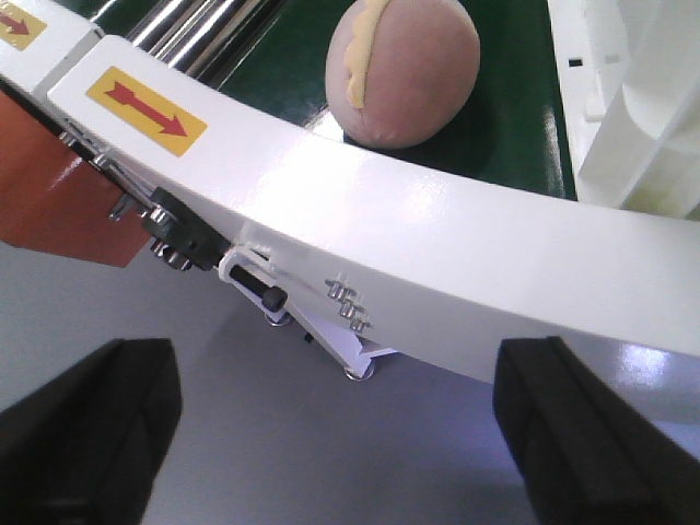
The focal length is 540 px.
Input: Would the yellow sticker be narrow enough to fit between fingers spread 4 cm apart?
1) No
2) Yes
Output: 2
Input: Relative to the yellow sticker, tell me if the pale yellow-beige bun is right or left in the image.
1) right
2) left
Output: 1
